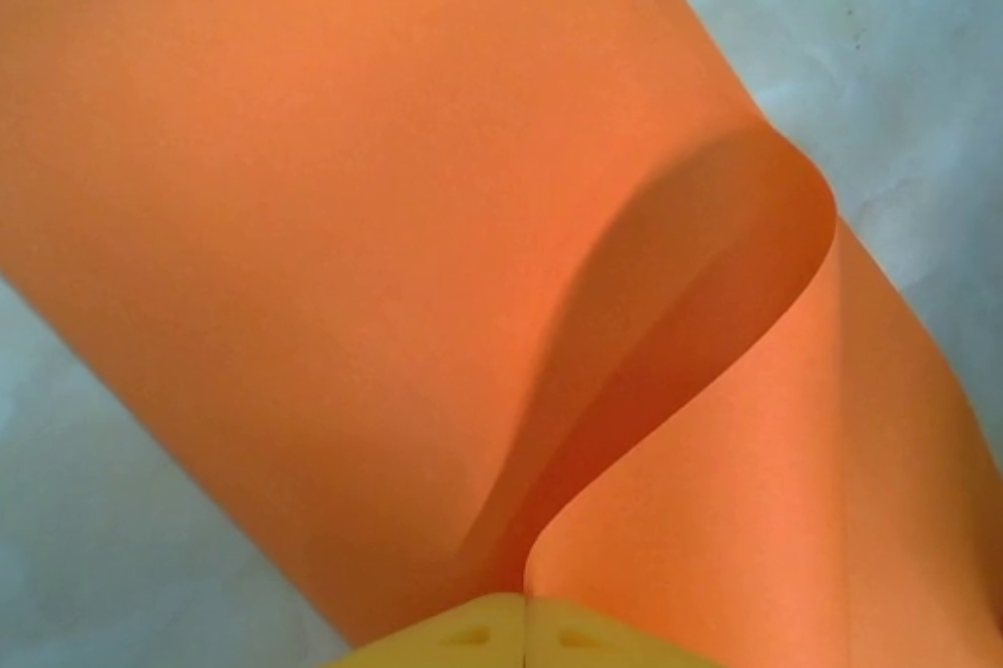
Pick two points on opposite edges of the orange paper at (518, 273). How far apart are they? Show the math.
True size ≈ 9.5 cm
Edges: (245, 528), (731, 75)
Apparent size = sqrt((731 - 245)^2 + (528 - 75)^2) = 664 px
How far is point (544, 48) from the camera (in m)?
0.108
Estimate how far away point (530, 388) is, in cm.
10.7
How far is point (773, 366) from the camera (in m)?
0.119
